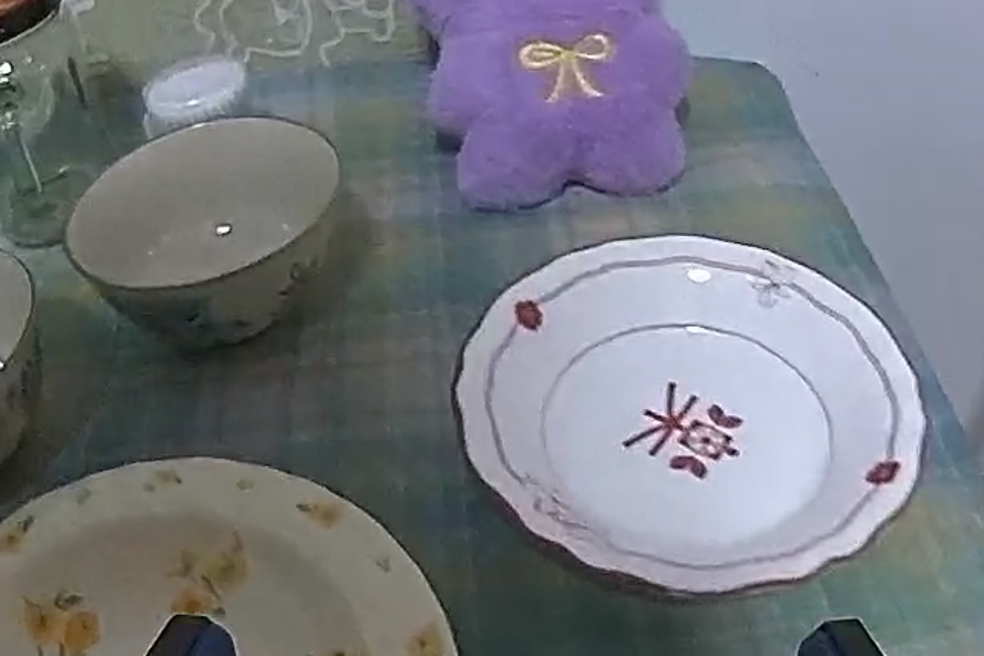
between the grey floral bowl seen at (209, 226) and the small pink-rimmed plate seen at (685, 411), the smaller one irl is the grey floral bowl.
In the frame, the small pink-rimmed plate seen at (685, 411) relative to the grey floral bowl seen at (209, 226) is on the right.
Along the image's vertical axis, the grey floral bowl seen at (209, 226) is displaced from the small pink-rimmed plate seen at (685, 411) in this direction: up.
